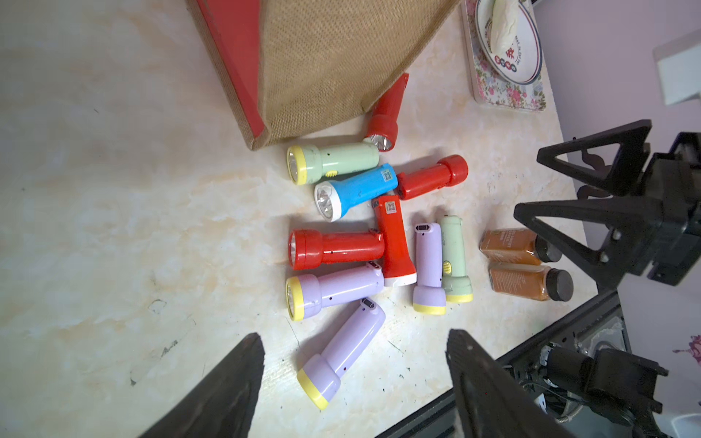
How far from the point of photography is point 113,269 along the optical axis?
0.779 feet

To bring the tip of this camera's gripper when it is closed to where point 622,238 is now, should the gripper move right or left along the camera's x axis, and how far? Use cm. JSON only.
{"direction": "right", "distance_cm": 18.3}

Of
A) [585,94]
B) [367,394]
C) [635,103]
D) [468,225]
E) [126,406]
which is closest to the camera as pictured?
[126,406]

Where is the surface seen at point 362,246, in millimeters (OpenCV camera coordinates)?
(12, 44, 310)

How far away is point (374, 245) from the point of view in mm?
318

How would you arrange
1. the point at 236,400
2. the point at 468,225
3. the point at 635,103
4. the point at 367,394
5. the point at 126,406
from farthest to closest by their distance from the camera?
the point at 635,103 → the point at 468,225 → the point at 367,394 → the point at 126,406 → the point at 236,400

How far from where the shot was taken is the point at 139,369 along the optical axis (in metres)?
0.24

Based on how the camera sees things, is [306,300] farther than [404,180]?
No

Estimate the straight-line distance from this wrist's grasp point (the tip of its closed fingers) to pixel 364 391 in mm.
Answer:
291

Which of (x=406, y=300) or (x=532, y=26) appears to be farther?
(x=532, y=26)

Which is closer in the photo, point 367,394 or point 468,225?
point 367,394

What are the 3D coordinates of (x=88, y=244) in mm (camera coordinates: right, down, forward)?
(-252, 30, 232)

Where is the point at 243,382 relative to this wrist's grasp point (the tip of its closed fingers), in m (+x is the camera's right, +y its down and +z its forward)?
(-0.037, 0.003, -0.014)

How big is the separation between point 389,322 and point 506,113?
46.7 centimetres

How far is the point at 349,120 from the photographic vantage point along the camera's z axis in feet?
1.19

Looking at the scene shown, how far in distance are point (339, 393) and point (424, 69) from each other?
19.30 inches

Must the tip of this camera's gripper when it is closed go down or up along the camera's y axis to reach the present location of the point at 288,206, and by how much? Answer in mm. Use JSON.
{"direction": "up", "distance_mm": 55}

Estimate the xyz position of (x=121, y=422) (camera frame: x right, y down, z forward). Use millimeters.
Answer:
(-216, 186, 228)

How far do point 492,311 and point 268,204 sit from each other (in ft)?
1.37

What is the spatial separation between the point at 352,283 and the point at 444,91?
1.202 feet

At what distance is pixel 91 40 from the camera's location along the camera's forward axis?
24.9 centimetres

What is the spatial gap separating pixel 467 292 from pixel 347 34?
0.34m

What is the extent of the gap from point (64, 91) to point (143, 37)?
0.299 feet

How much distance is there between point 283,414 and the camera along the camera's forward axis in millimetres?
284

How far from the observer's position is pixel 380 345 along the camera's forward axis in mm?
343

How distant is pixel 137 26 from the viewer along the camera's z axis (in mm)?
267

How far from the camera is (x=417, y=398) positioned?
35.7 centimetres
